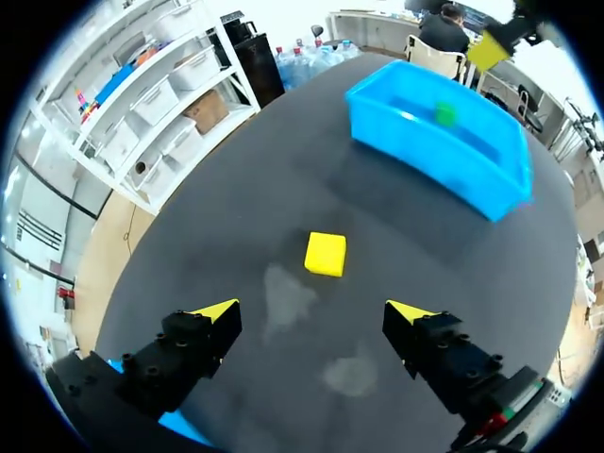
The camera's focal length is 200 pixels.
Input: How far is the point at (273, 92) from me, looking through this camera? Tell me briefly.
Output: About 135.6cm from the camera.
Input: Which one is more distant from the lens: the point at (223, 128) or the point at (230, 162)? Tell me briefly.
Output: The point at (223, 128), I'd say.
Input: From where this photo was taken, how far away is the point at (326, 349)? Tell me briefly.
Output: It's roughly 16.0cm from the lens.
